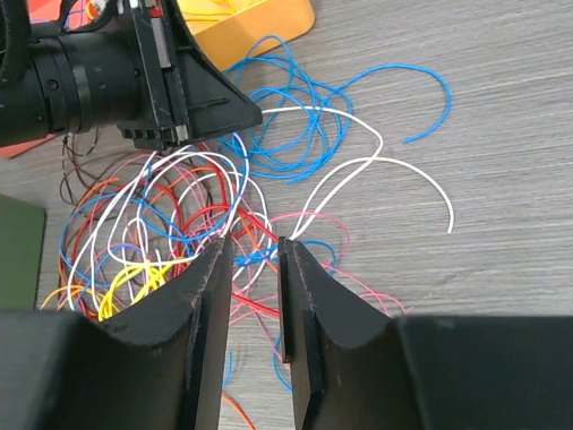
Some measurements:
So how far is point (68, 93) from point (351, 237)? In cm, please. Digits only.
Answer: 21.0
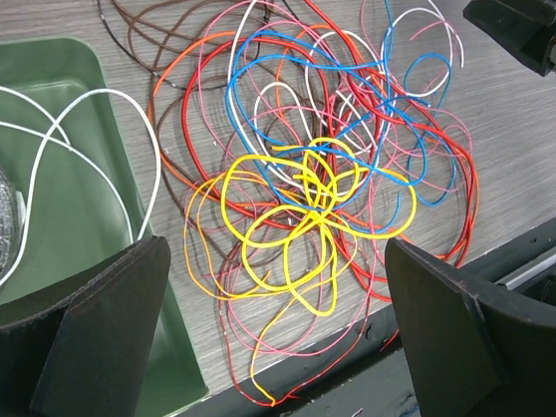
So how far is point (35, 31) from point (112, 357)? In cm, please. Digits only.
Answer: 22.1
